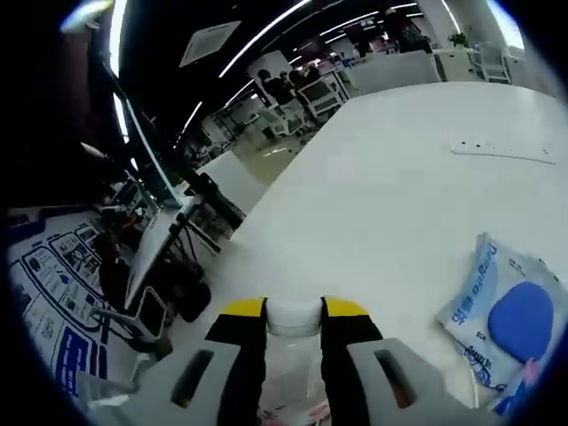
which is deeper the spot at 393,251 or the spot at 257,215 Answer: The spot at 257,215
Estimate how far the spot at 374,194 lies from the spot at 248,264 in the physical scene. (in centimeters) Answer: 25.5 centimetres
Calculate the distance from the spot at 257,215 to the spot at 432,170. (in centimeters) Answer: 38.4 centimetres
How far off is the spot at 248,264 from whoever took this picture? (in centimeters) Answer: 33.4 centimetres
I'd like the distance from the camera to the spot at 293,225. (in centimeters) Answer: 34.4 centimetres
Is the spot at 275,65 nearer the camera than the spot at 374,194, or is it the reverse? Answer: The spot at 374,194
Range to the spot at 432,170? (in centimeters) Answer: 23.9 centimetres
